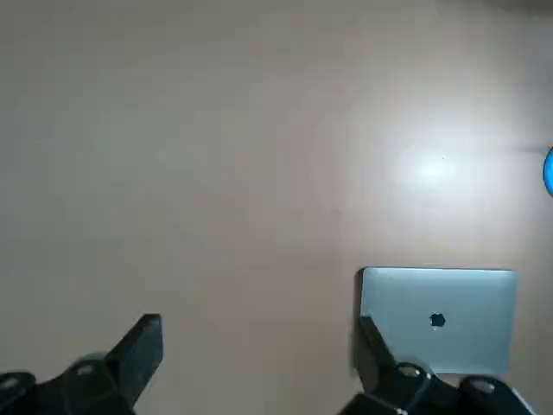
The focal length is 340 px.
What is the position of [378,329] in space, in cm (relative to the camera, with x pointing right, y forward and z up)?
(19.5, 64.7, -22.8)

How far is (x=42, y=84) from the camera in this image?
1.959ft

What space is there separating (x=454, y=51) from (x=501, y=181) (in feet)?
0.851

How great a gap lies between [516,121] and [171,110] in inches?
25.19

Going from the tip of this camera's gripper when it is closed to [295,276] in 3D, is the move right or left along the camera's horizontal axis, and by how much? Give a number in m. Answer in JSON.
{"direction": "right", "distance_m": 0.042}

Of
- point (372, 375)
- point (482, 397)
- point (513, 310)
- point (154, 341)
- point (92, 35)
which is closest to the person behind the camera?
point (482, 397)

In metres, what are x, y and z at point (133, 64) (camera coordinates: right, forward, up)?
(-0.260, 0.597, 0.266)

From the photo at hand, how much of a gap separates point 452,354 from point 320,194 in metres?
0.410

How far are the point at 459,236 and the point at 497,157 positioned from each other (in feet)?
0.537

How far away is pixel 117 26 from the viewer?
1.936 feet

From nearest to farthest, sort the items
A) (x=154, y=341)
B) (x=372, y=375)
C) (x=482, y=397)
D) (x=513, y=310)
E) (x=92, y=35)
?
(x=482, y=397) → (x=372, y=375) → (x=154, y=341) → (x=92, y=35) → (x=513, y=310)

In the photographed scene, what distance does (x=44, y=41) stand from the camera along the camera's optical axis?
590 millimetres

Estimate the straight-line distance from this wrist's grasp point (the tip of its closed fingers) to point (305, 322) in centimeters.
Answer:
52.6

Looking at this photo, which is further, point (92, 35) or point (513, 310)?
point (513, 310)

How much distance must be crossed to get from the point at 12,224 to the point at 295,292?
54.6cm

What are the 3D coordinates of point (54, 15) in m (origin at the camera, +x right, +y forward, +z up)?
(-0.395, 0.586, 0.346)

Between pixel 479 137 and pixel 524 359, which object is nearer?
pixel 479 137

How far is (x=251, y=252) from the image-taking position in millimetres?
636

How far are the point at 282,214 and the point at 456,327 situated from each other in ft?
1.330

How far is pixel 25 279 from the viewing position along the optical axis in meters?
0.632

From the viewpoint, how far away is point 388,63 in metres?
0.607

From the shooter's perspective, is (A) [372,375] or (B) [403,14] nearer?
(A) [372,375]

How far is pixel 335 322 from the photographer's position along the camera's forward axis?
0.653 m

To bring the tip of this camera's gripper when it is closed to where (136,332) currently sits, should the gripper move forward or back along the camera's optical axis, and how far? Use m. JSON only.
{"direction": "back", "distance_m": 0.033}

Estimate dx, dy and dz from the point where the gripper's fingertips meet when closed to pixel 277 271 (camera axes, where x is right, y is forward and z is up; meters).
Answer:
(0.008, 0.485, -0.063)

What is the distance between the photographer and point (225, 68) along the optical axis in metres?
0.601

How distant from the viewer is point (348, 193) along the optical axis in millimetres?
629
